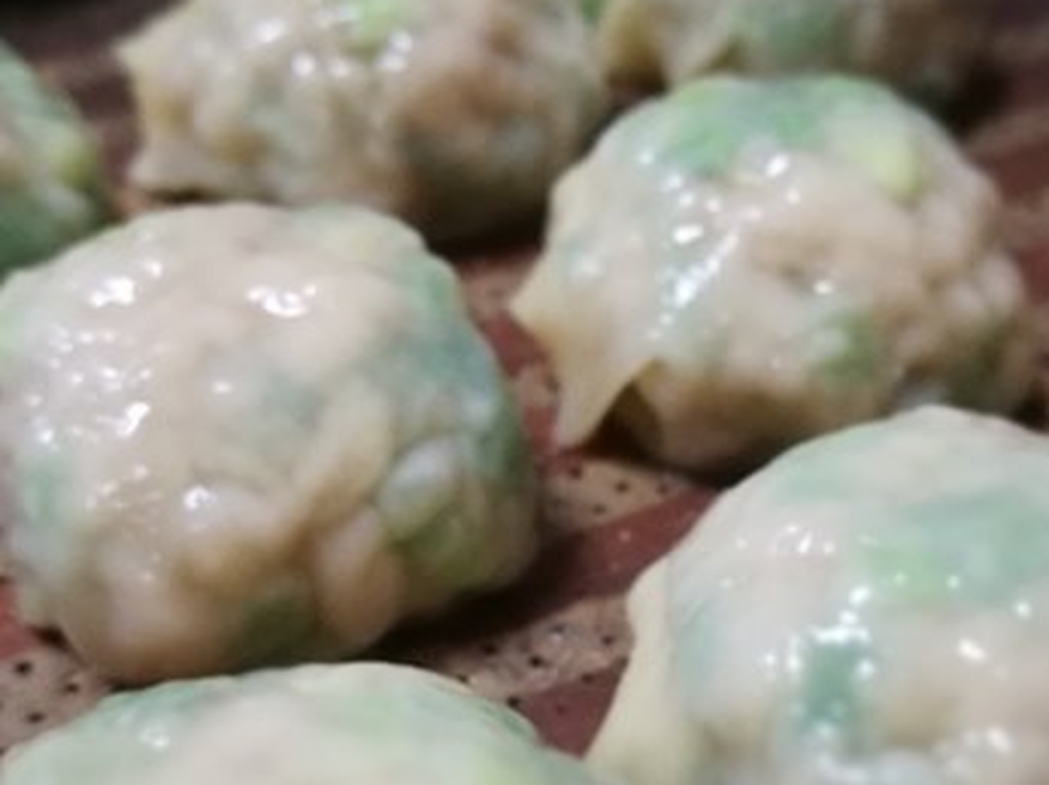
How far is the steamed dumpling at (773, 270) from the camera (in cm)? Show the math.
Opposite edges: (509, 303), (1029, 303)
Actual size ≈ 5.1 cm
Size in the image = 1029 - 509 = 520 px
Focal length ≈ 1700 px
Depth = focal length × actual size / size in the image = 1700 × 5.1 / 520 = 16.7 cm
